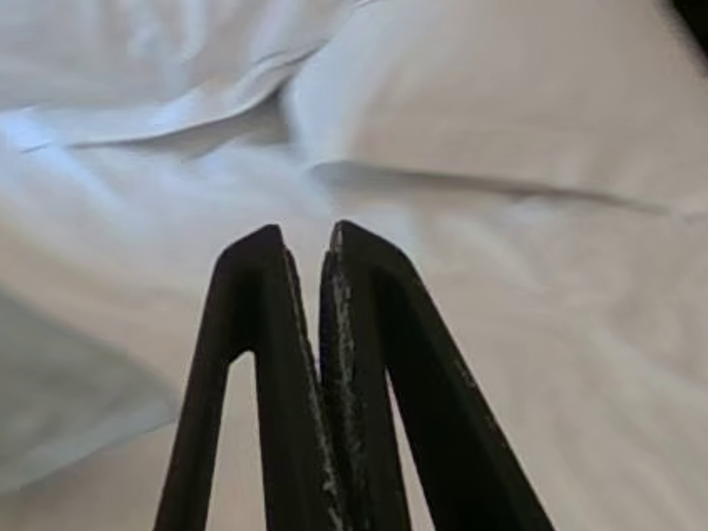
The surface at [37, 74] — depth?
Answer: Approximately 934mm.
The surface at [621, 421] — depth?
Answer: Approximately 743mm.
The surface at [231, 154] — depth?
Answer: Approximately 986mm.
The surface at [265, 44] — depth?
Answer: Approximately 994mm.
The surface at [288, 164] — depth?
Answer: Approximately 980mm.
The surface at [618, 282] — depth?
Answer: Approximately 888mm.
